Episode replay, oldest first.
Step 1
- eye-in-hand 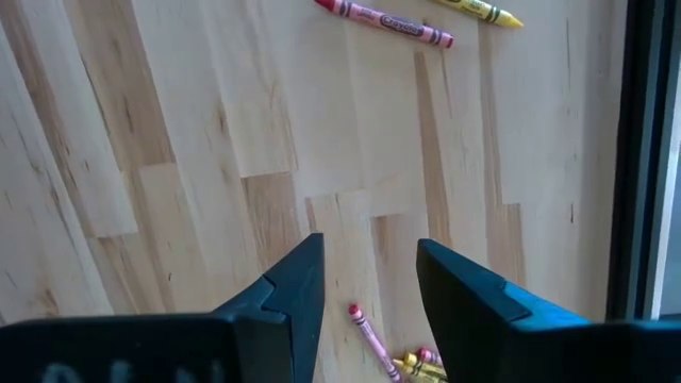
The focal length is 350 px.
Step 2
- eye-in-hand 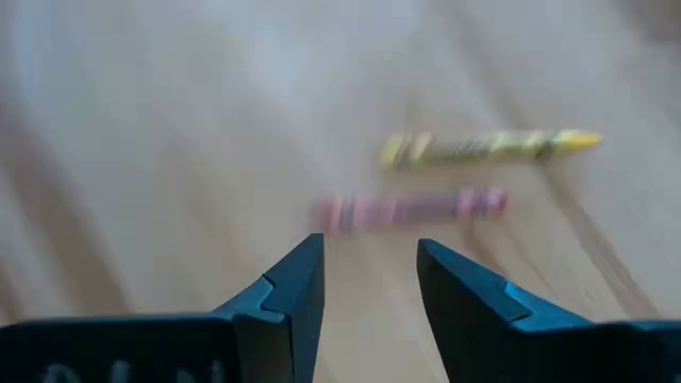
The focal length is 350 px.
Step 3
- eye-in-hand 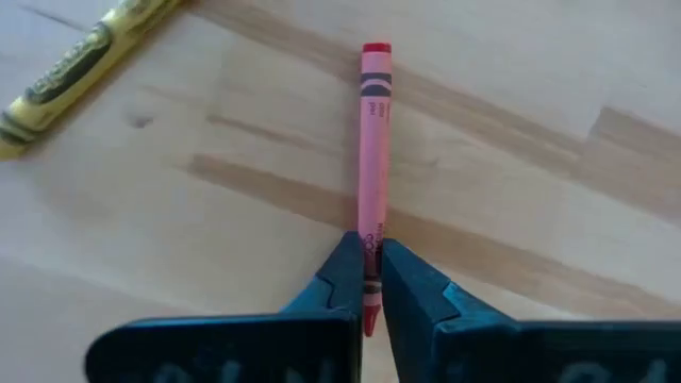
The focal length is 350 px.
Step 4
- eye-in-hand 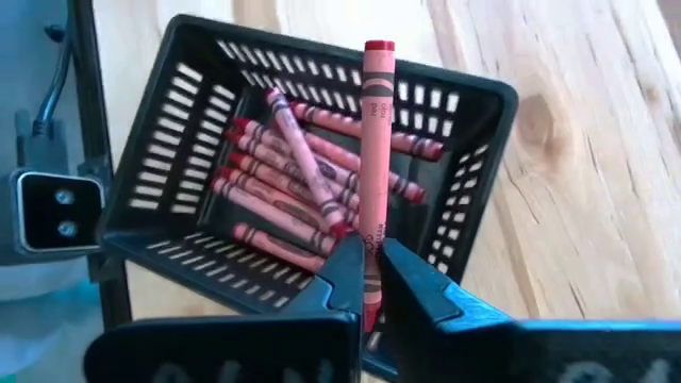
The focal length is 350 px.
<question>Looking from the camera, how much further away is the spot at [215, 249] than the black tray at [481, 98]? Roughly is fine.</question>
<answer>About 49 mm</answer>
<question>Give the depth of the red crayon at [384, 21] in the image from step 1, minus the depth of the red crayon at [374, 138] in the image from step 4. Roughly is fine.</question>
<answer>123 mm</answer>
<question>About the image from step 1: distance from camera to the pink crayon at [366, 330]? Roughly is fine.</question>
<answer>About 290 mm</answer>
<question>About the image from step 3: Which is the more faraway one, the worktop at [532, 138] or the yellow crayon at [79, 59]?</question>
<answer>The worktop</answer>
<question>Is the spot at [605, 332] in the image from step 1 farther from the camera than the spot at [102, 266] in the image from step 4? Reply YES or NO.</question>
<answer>NO</answer>
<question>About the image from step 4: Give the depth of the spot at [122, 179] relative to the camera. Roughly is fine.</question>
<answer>About 156 mm</answer>
